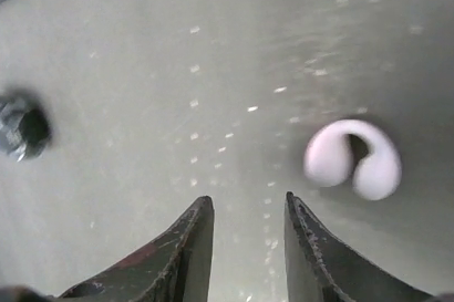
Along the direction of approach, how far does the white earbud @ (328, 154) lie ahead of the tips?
1.0 cm
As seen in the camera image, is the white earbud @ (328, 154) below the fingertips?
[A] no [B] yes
A
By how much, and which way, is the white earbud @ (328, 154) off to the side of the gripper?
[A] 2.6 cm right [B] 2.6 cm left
A
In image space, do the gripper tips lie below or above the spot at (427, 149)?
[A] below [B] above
A
